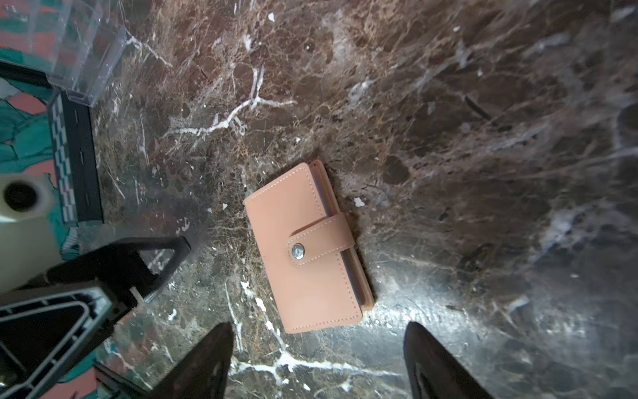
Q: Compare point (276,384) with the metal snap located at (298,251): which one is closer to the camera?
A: The metal snap located at (298,251)
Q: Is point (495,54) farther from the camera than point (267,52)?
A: No
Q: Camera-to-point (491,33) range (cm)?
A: 10.9cm
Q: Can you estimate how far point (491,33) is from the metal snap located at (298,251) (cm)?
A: 15.3cm
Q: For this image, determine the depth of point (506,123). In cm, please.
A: 10.9cm
